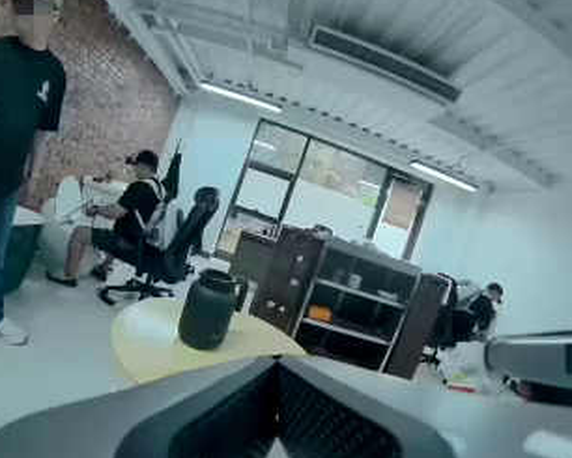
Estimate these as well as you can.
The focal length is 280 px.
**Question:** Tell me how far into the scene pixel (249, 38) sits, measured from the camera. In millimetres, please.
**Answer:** 2400 millimetres

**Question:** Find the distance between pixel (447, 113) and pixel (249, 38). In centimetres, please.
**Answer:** 245.8 centimetres

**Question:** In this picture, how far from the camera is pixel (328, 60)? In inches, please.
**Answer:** 91.3 inches

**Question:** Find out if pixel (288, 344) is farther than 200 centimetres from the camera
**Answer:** No

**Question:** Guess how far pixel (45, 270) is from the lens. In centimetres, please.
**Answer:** 200.5 centimetres

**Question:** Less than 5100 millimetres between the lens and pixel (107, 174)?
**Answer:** Yes

